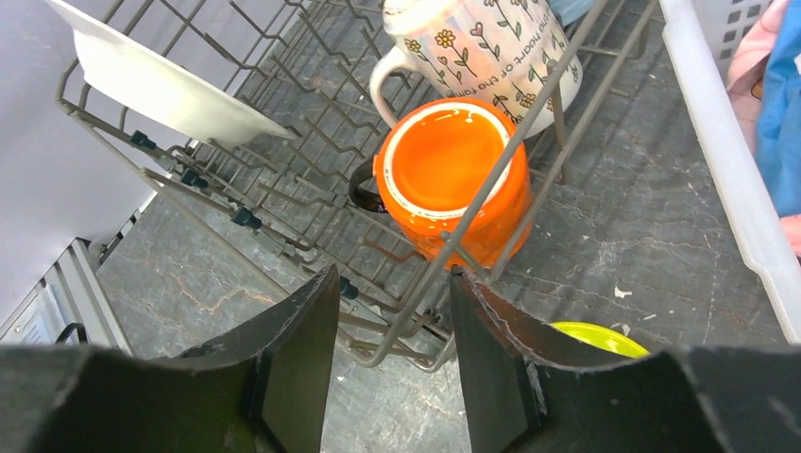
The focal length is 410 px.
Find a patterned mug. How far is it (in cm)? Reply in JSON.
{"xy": [479, 44], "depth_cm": 23.5}
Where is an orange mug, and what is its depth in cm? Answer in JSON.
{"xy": [429, 167], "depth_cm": 22.4}
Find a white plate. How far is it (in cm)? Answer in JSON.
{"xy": [128, 73], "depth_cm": 29.0}
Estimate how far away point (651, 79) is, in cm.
32.4
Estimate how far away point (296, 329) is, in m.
0.087
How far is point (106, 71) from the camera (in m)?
0.293
